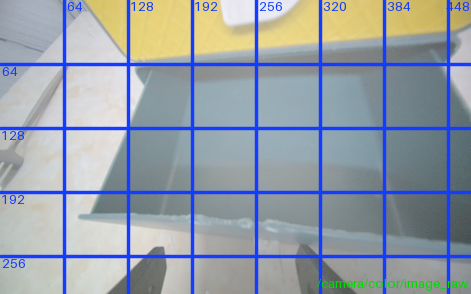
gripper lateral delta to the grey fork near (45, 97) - 28.8 cm to the left
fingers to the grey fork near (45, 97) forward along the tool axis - 19.9 cm
